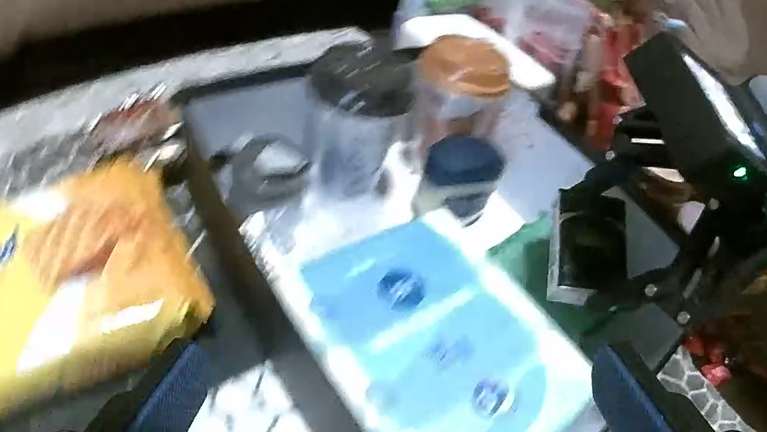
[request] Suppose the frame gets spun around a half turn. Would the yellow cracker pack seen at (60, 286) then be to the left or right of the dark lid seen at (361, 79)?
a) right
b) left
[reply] a) right
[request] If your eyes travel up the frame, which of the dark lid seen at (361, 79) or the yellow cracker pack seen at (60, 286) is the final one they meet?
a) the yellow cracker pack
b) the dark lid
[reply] b) the dark lid
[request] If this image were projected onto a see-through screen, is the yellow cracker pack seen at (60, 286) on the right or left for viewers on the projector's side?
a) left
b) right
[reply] a) left
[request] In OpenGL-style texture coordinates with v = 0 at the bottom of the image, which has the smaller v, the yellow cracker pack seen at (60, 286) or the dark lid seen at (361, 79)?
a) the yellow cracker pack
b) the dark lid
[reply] a) the yellow cracker pack
